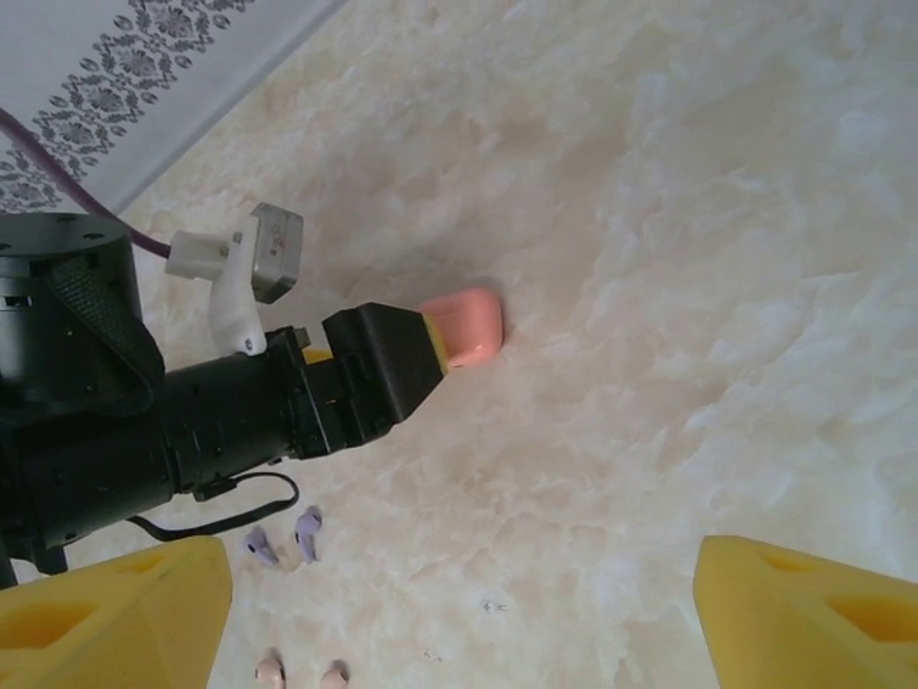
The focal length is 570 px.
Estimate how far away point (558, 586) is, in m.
0.292
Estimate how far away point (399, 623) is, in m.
0.342
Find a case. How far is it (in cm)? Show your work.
Location: (469, 323)
Edges: (456, 293), (479, 362)
Size in pixels = sqrt((479 - 456)**2 + (362 - 293)**2) = 73 px
Real size ~ 4.4 cm
Depth = focal length * real size / size in pixels = 570 * 4.4 / 73 = 34.4 cm
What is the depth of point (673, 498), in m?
0.270
